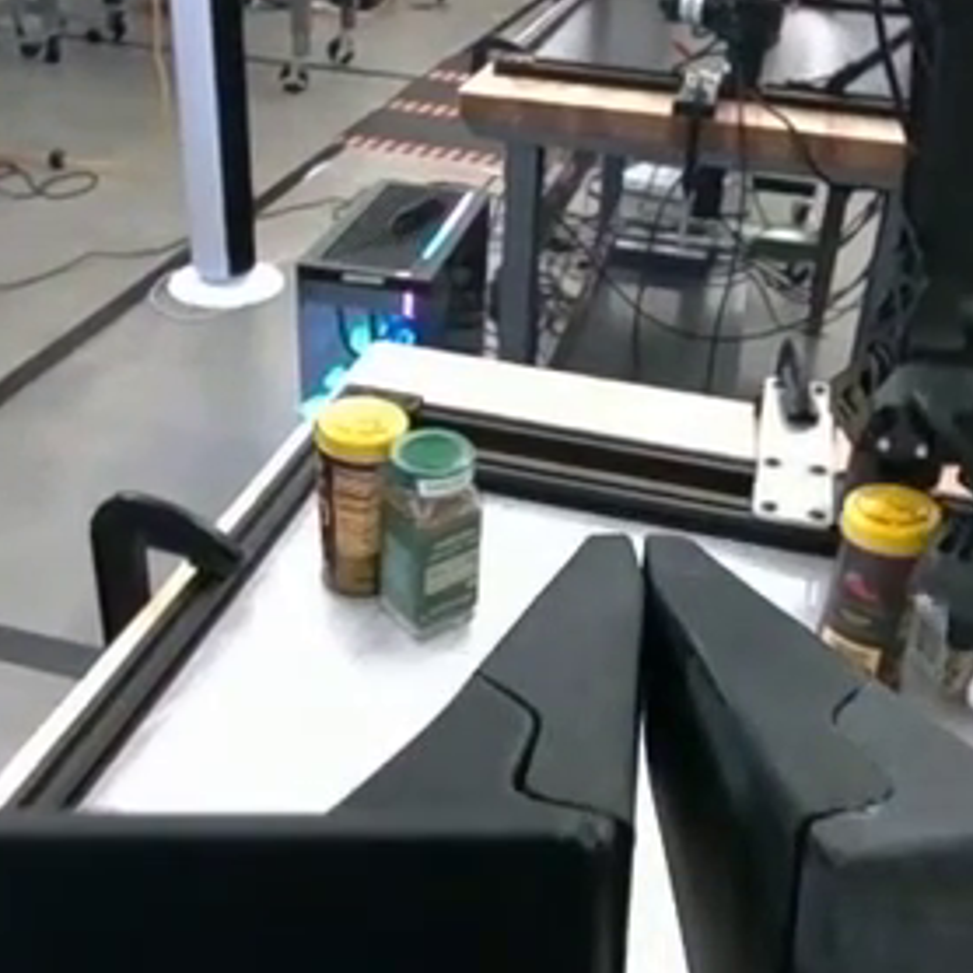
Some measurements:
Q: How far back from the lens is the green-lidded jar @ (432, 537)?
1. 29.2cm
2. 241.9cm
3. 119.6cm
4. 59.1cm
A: 4.
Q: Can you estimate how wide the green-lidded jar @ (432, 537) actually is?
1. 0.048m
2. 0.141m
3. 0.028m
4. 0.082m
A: 1.
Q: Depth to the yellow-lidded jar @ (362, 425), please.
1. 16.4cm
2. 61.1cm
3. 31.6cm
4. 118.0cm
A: 2.
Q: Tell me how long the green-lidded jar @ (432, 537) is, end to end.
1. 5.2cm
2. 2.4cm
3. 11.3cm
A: 3.
